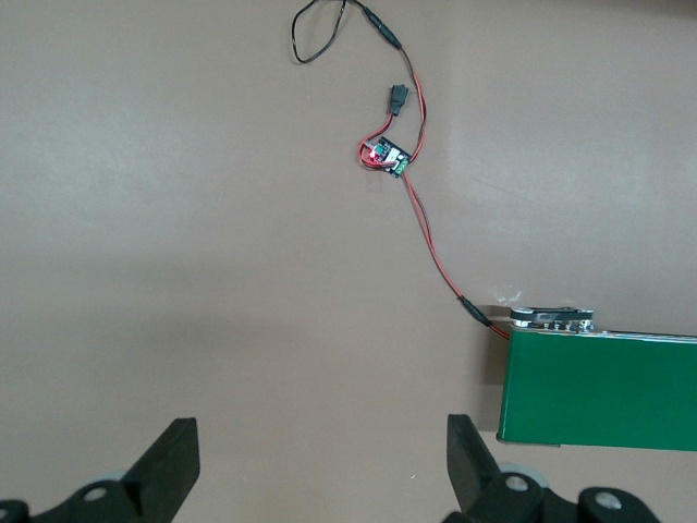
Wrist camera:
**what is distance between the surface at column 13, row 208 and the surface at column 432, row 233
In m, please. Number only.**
0.572

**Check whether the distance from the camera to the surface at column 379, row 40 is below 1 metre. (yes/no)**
Yes

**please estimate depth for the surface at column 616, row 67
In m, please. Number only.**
0.562

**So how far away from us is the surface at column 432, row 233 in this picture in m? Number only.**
0.586

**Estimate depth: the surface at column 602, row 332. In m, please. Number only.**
0.545

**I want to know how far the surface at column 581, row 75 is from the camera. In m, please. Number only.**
0.562

